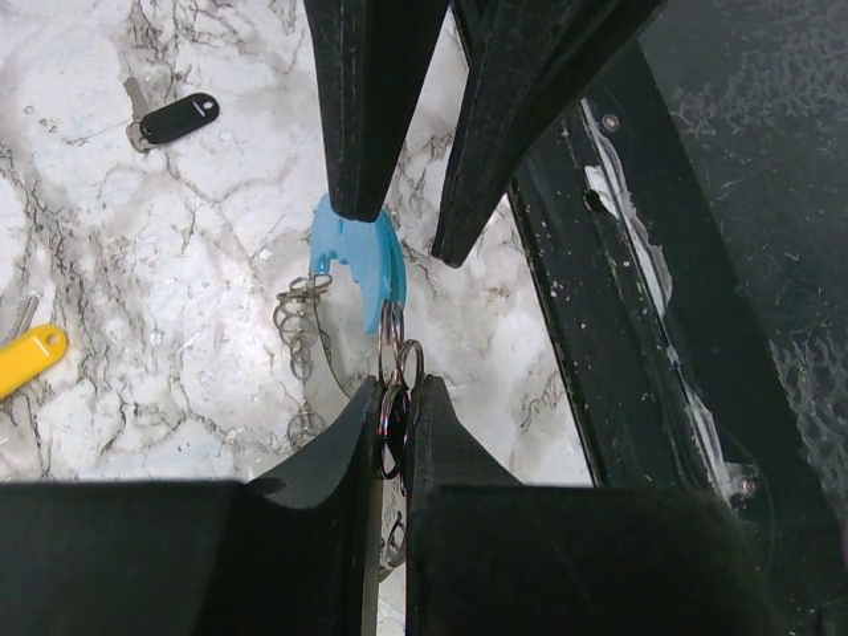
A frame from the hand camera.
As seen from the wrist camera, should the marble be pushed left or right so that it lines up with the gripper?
right
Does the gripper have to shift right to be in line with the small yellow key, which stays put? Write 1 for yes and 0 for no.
0
